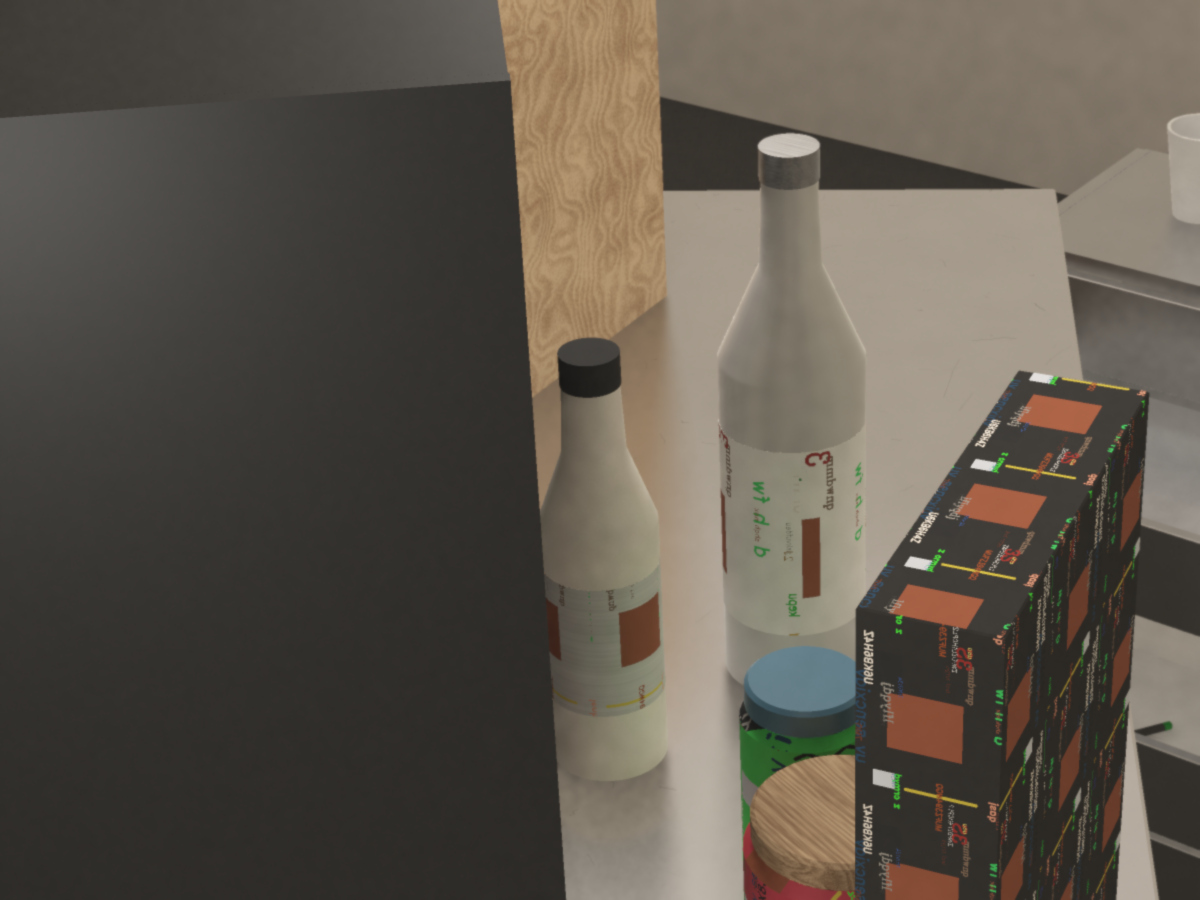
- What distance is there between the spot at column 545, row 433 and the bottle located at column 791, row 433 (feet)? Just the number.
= 1.2
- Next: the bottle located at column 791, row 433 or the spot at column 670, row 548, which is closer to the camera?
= bottle located at column 791, row 433
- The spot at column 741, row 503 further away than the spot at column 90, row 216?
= Yes
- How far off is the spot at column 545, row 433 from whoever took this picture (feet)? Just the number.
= 5.4
